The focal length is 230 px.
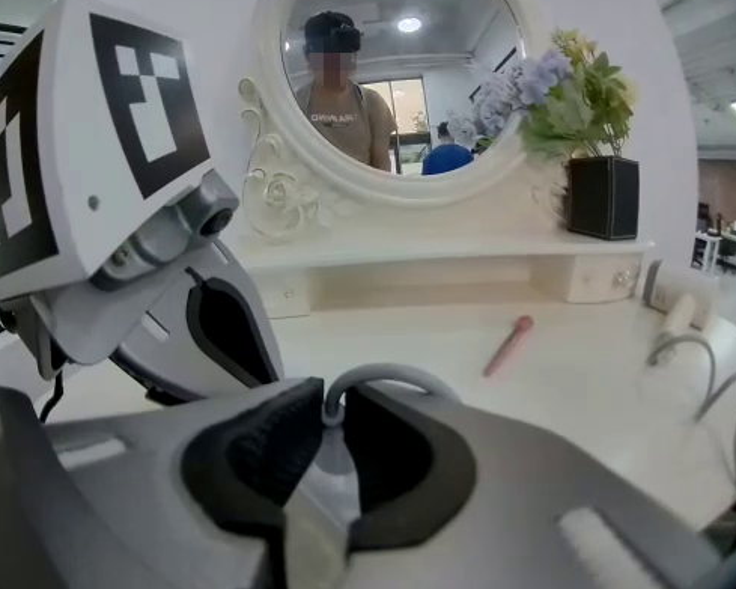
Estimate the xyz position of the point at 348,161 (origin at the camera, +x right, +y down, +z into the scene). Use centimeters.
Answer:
(-2.8, -21.8, 33.5)

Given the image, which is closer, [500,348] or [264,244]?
[500,348]

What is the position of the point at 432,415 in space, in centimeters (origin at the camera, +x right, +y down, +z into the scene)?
(2.3, 4.3, 7.7)

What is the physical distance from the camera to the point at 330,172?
1.122 ft

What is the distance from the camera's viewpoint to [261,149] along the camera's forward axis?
0.332 metres

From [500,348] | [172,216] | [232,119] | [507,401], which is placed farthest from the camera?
[232,119]

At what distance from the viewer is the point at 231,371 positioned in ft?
0.347

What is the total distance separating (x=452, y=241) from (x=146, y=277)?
1.142 feet

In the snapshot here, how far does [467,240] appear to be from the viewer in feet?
1.085

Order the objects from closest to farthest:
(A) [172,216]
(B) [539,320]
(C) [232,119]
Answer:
(A) [172,216]
(B) [539,320]
(C) [232,119]

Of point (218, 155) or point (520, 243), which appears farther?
point (218, 155)

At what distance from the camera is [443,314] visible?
12.81 inches

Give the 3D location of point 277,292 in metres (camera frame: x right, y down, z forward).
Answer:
(-0.135, 0.000, 0.325)

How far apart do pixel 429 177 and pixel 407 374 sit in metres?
0.344

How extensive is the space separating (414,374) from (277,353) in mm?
100

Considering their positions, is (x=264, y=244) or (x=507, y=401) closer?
(x=507, y=401)

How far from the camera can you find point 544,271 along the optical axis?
0.345 meters

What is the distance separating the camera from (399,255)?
0.971ft

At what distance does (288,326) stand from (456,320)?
0.237 m

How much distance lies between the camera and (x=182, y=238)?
0.075m

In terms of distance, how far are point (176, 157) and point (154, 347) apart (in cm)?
7.4

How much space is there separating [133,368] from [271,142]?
0.407 m

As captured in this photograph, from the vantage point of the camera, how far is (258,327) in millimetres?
141
